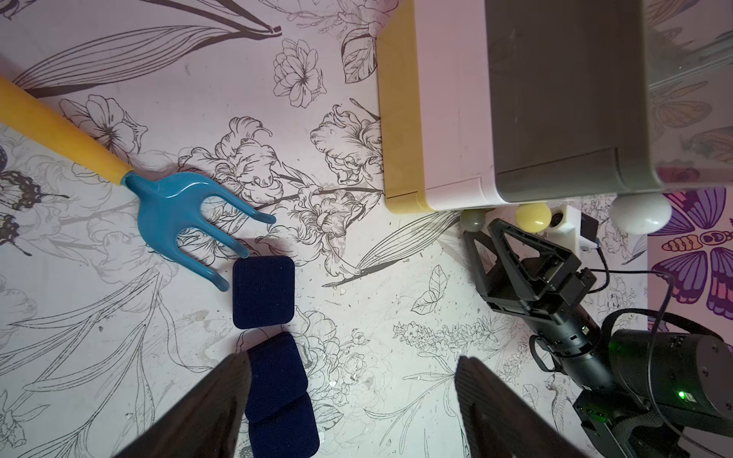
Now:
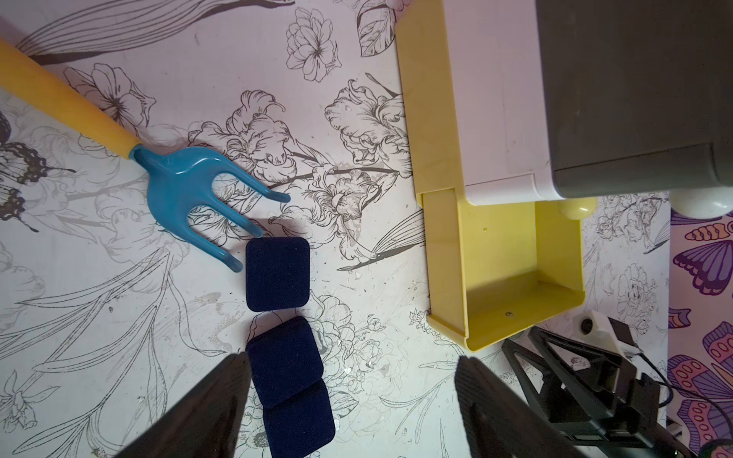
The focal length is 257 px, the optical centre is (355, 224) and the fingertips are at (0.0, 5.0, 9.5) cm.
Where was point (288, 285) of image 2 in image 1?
[274, 302]
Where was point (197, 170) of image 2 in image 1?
[186, 193]
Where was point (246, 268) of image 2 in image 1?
[232, 286]
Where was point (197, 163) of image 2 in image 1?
[186, 187]
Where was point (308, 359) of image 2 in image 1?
[293, 373]
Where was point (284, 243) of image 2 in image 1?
[270, 261]
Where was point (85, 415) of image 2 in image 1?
[73, 433]
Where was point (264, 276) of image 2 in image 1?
[250, 293]
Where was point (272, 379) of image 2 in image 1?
[257, 393]
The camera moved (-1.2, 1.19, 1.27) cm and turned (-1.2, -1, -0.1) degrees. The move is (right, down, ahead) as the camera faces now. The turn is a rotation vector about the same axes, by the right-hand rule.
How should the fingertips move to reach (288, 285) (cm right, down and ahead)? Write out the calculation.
Same point in image 1: (274, 302)
Lens distortion: small, but non-square pixels can throw off triangulation
Depth ≈ 22.4 cm
Right of the camera ≈ -5.8 cm
Down from the camera ≈ 5.0 cm
Offset = (right, down, depth) − fingertips = (-5.8, 5.0, 22.4) − (0.0, 5.0, 9.5) = (-5.8, 0.0, 12.9) cm
Would the fingertips close on that exact spot? no
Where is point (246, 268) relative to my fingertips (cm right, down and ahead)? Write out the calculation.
Same point in image 1: (232, 286)
Lens distortion: small, but non-square pixels can throw off triangulation
Depth ≈ 21.8 cm
Right of the camera ≈ -9.2 cm
Down from the camera ≈ 3.5 cm
Offset = (right, down, depth) − fingertips = (-9.2, 3.5, 21.8) − (0.0, 5.0, 9.5) = (-9.2, -1.5, 12.3) cm
Would the fingertips close on that exact spot? no
